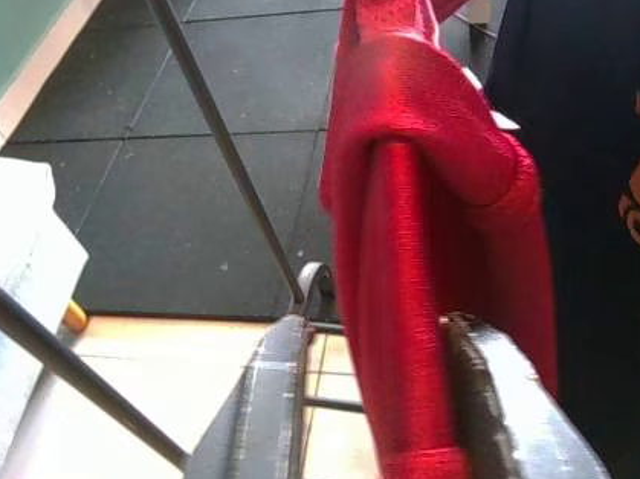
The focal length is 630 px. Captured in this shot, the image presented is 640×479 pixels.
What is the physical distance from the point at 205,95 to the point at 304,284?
0.55 m

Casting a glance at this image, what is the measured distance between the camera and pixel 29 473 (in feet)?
3.27

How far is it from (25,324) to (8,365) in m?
0.48

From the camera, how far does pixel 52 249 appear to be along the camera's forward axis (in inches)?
33.68

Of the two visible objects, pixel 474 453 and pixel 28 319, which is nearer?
pixel 474 453

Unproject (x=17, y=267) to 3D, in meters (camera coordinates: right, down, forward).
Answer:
(-0.382, 0.036, 0.793)

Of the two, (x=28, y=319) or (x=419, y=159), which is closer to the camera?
(x=419, y=159)

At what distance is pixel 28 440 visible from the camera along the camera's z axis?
3.403ft

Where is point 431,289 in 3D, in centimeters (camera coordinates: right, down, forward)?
(1.7, 0.8, 9.4)

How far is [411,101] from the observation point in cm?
10.5

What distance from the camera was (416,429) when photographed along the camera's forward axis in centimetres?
8.2

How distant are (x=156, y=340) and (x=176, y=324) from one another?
0.05m

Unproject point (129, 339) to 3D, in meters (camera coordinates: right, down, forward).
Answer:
(-0.348, 0.183, 1.138)

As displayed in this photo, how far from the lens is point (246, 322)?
1.13 meters

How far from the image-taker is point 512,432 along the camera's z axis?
0.238 feet

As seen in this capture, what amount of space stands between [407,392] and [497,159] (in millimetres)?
47

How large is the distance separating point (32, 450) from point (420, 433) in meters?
1.11

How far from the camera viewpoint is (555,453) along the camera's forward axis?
2.79 inches

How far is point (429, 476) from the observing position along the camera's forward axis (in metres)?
0.08
